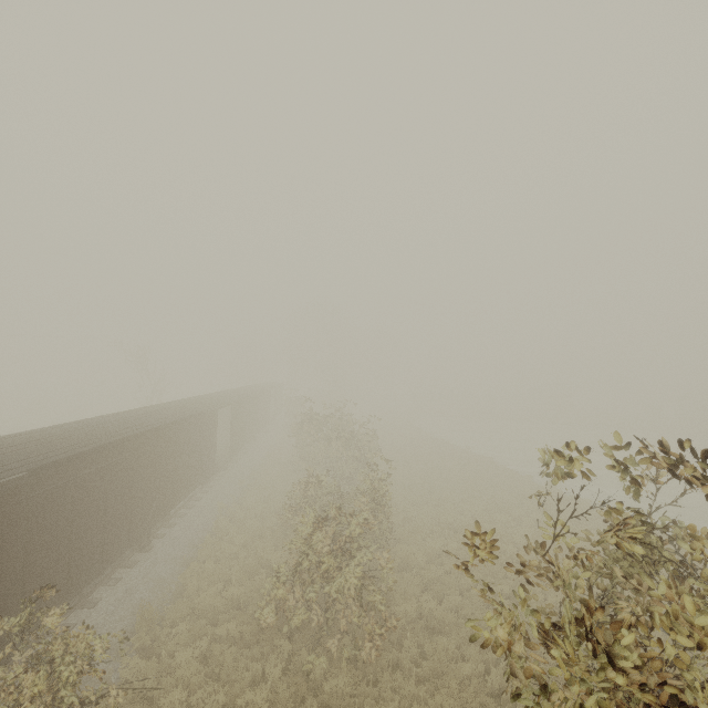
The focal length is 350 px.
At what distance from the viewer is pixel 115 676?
8.43 meters

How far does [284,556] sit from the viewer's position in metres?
13.7

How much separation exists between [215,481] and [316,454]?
6.33 m

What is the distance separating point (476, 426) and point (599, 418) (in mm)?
24969

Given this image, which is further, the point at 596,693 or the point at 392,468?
the point at 392,468

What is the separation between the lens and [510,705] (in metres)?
8.02

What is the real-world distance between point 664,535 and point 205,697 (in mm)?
19029

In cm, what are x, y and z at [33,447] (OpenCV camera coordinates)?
(-779, 227, 861)

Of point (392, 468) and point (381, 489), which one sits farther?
point (392, 468)

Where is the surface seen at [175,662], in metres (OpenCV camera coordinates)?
(-4.47, 7.70, 8.85)

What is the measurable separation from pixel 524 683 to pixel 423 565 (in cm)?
1165

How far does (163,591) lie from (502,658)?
1026 cm

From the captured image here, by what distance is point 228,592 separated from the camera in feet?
36.7

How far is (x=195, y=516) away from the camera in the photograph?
16766 millimetres

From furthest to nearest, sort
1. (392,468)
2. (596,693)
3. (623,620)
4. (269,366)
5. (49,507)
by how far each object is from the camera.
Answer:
1. (269,366)
2. (392,468)
3. (49,507)
4. (623,620)
5. (596,693)

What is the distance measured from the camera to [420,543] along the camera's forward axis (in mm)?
15336

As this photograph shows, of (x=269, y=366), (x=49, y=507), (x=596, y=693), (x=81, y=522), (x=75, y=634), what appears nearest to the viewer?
(x=596, y=693)

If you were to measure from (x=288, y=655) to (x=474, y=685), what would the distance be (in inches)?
188

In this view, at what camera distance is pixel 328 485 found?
1638 cm

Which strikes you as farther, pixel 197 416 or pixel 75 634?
pixel 197 416

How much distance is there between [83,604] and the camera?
10242mm
